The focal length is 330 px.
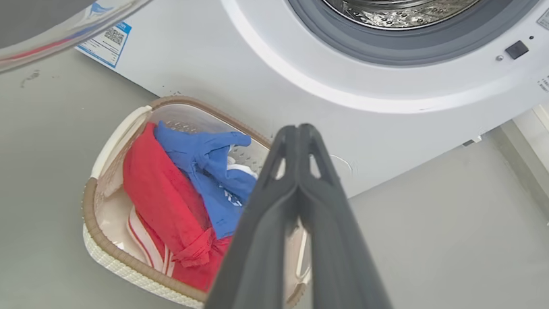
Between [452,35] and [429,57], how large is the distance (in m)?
0.042

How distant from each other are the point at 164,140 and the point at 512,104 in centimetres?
49.3

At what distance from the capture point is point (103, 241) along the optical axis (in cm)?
36.0

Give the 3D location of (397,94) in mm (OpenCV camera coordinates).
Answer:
(193, -94, 498)

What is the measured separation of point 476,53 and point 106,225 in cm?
56.7

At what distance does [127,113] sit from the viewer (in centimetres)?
59.3

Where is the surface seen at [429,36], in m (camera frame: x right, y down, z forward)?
(0.218, -0.166, 0.432)

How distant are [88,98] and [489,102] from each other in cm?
63.7

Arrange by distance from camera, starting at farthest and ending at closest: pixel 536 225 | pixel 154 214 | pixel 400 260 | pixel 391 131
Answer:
pixel 536 225
pixel 400 260
pixel 391 131
pixel 154 214

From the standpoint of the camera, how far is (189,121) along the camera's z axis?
0.506 metres

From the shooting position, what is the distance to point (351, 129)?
1.841 ft

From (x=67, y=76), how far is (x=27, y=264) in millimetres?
294

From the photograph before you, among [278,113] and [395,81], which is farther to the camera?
[278,113]

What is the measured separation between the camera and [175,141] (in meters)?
0.437

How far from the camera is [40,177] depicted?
1.623 ft

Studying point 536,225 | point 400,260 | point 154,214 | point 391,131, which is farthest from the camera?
point 536,225

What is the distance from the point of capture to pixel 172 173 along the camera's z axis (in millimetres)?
437

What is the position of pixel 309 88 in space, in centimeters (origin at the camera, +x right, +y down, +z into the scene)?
(5.4, -10.4, 51.3)

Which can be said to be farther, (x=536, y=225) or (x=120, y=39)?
(x=536, y=225)

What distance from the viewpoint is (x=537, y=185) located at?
1.504 metres

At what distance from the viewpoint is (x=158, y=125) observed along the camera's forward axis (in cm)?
47.3

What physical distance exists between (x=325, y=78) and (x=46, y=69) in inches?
17.77

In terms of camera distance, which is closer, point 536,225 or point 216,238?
point 216,238
